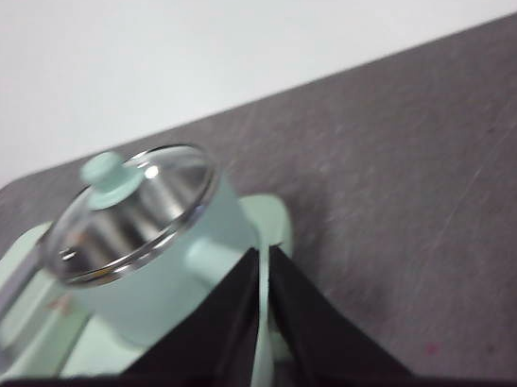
Question: How far to the side of the end effector does the lid seen at (139,202) lie?
Answer: 9.8 cm left.

Question: Going 9.3 cm along the direction the fingers point: short of the lid seen at (139,202) still? Write 1 for yes and 0 for no.
Answer: 1

